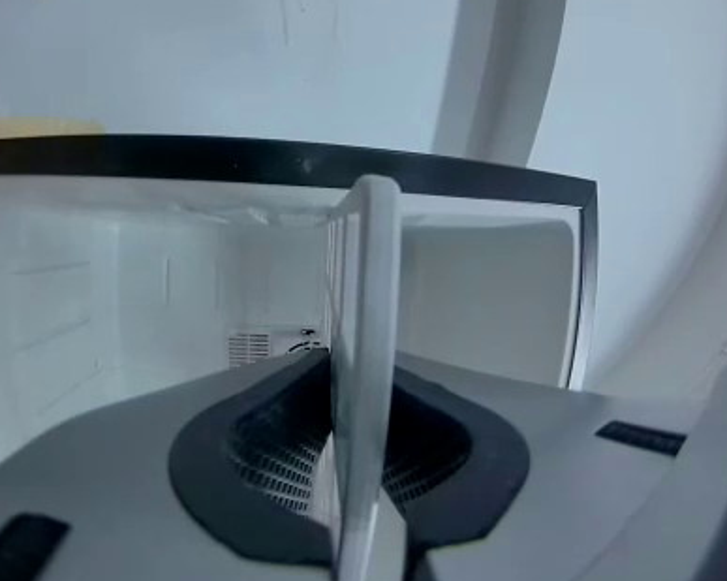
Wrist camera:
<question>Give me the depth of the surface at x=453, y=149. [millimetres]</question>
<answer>It's roughly 610 millimetres from the lens.</answer>
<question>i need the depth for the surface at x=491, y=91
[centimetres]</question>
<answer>Looks like 52.3 centimetres.</answer>
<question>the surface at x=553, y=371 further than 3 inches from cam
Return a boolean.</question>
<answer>true</answer>
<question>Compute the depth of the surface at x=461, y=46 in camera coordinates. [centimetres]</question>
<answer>44.3 centimetres.</answer>
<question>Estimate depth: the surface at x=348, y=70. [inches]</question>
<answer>The depth is 17.6 inches.</answer>
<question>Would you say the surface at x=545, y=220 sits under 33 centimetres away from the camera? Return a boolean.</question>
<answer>true</answer>
